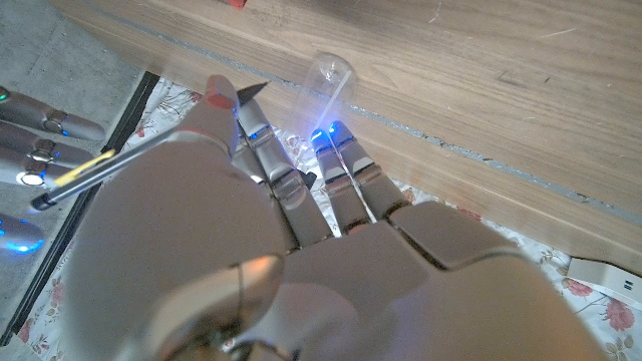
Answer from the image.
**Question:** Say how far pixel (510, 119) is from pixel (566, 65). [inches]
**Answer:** 2.8 in.

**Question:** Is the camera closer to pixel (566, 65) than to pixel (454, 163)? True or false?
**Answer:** True.

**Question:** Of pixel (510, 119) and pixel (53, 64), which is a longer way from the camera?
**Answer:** Pixel (53, 64).

